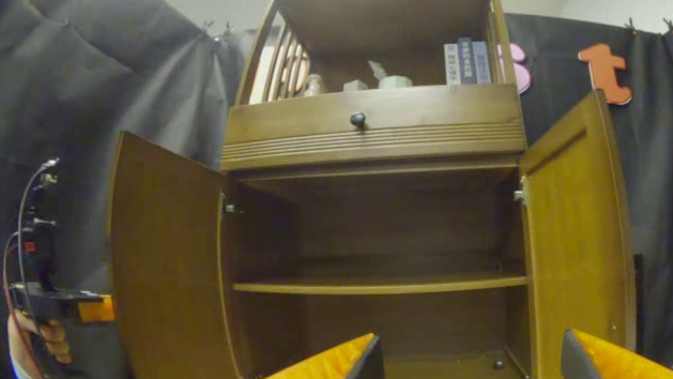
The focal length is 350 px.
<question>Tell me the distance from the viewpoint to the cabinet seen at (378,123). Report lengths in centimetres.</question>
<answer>About 60.0 centimetres</answer>
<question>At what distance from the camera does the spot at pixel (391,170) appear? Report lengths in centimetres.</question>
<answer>About 58.7 centimetres</answer>
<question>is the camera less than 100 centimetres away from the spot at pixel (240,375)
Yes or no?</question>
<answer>Yes</answer>
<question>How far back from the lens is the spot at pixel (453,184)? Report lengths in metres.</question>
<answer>About 0.713 metres</answer>
